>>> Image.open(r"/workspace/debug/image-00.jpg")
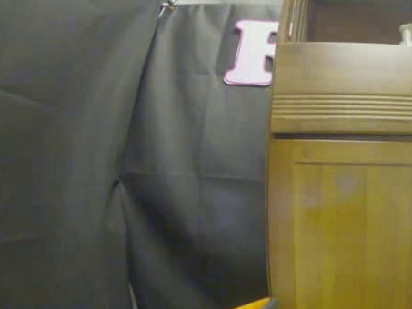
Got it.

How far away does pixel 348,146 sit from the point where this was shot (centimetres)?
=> 32.6cm.
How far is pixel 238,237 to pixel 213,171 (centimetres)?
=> 24.9cm.
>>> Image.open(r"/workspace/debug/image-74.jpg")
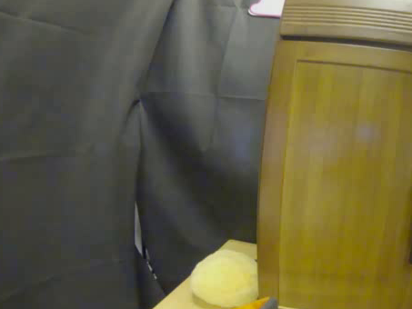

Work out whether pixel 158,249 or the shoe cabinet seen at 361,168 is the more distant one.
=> Pixel 158,249.
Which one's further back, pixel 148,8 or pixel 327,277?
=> Pixel 148,8.
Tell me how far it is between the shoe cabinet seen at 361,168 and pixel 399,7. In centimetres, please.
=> 26.0cm.
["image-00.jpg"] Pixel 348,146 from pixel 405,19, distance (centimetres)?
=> 57.1cm.
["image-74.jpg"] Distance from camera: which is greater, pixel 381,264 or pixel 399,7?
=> Pixel 381,264.
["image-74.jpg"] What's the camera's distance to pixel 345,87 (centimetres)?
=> 32.1cm.
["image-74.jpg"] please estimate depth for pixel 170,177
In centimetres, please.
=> 107.0cm.
